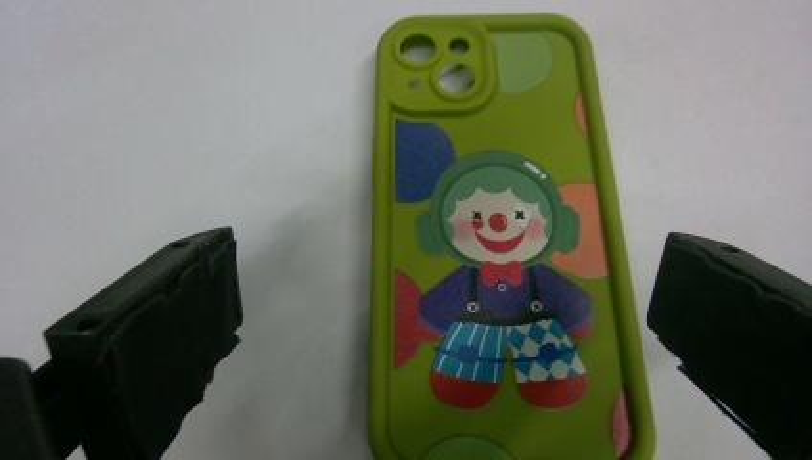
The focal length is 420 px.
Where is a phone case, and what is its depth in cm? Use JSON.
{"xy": [508, 372], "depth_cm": 11.4}
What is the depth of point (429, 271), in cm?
12.3
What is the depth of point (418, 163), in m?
0.134
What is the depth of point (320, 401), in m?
0.124
